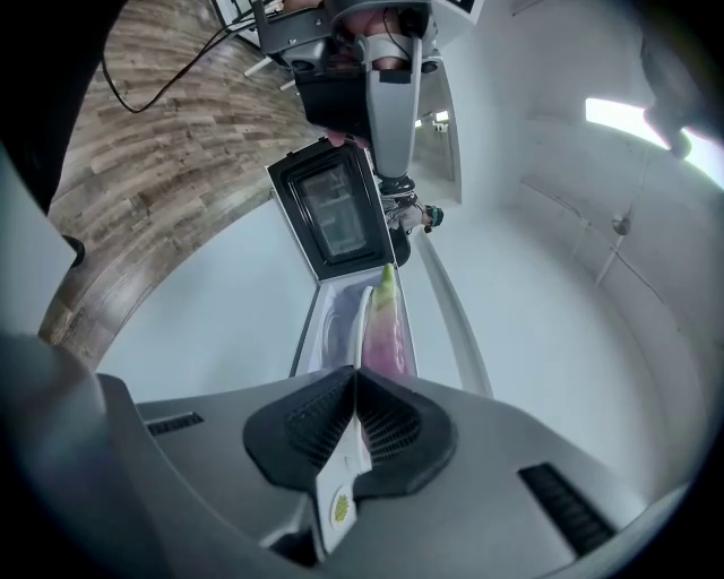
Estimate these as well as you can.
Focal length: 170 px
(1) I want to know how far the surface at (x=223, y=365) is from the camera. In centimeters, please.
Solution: I'd say 20.0 cm.
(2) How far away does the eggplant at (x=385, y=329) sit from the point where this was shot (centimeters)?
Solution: 13.3 cm from the camera.
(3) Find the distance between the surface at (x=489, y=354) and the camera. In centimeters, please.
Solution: Depth: 100.7 cm.
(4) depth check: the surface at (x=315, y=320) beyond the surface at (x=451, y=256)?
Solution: no
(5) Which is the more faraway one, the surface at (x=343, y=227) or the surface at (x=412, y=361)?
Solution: The surface at (x=343, y=227) lies farther out.
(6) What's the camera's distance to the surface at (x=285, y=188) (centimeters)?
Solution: It's 38.4 cm away.
